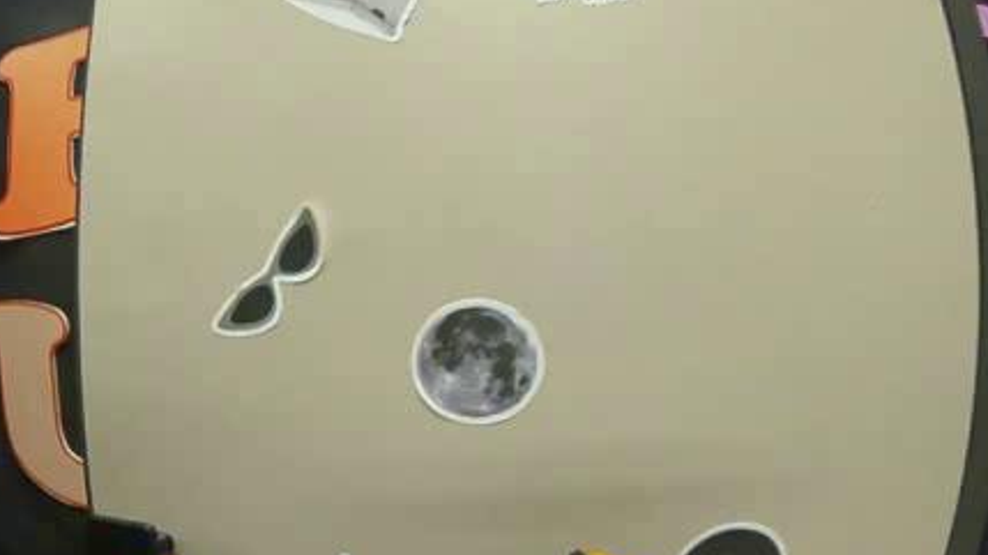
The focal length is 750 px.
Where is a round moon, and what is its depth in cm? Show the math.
Location: (475, 351)
Endpoints: (413, 360), (542, 360)
Apparent size = 542 − 413 = 129 px
Actual size ≈ 4.6 cm
Depth = focal length × actual size ÷ apparent size = 750 × 4.6 ÷ 129 = 26.7 cm
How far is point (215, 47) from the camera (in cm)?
29.4
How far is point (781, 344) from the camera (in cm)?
24.7
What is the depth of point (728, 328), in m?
0.25
